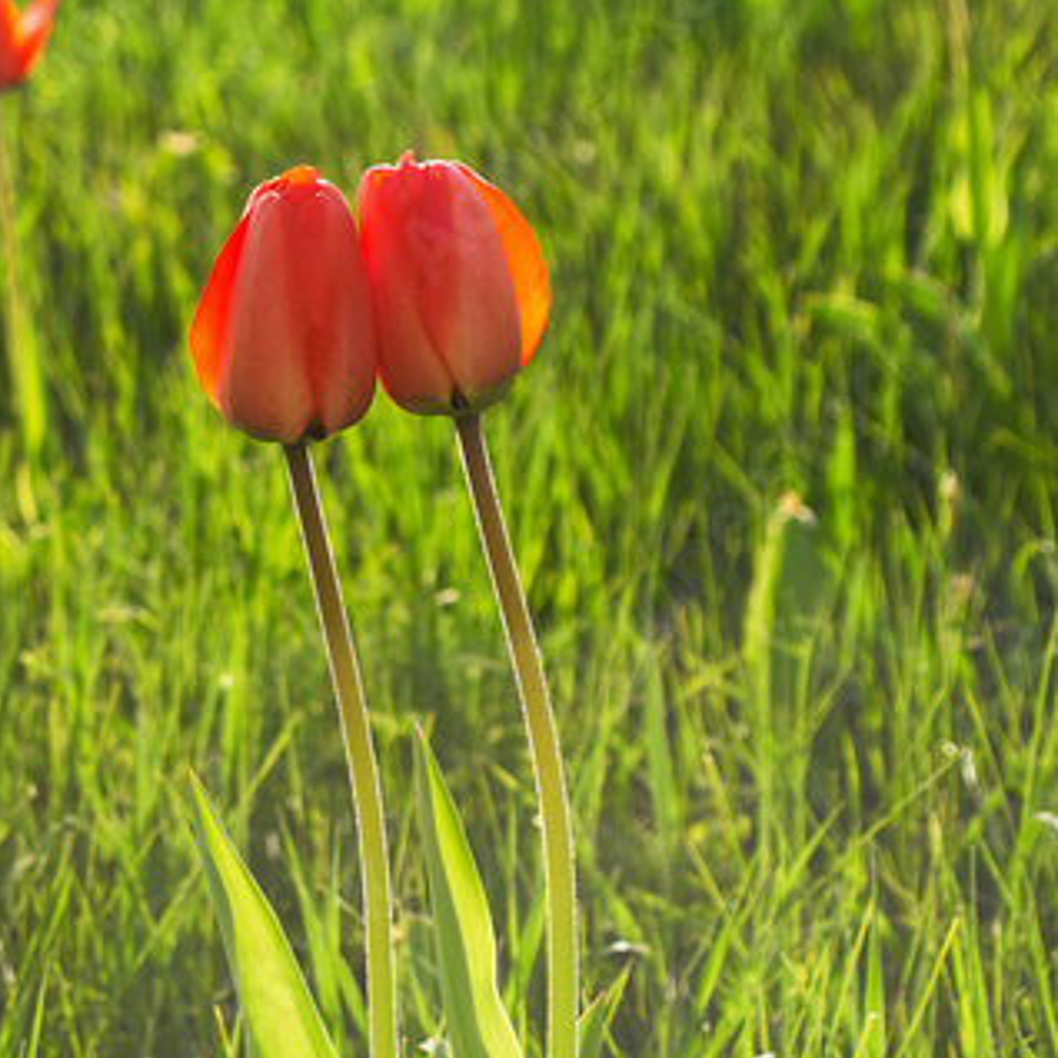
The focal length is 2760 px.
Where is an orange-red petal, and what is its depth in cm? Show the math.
Position in the image: (520, 261)
Opposite edges: (474, 171), (537, 347)
Apparent size = √((537 − 474)² + (347 − 171)²) = 187 px
True size ≈ 4.4 cm
Distance from the camera = focal length × true size ÷ apparent size = 2760 × 4.4 ÷ 187 = 64.9 cm
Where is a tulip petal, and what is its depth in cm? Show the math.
Position in the image: (267, 331)
Opposite edges: (267, 194), (267, 440)
Apparent size = 440 − 194 = 246 px
True size ≈ 5.6 cm
Distance from the camera = focal length × true size ÷ apparent size = 2760 × 5.6 ÷ 246 = 62.8 cm
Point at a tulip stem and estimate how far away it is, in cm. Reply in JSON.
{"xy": [14, 294], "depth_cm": 106.7}
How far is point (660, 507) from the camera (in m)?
1.090
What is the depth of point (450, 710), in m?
0.960
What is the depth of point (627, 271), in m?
1.216
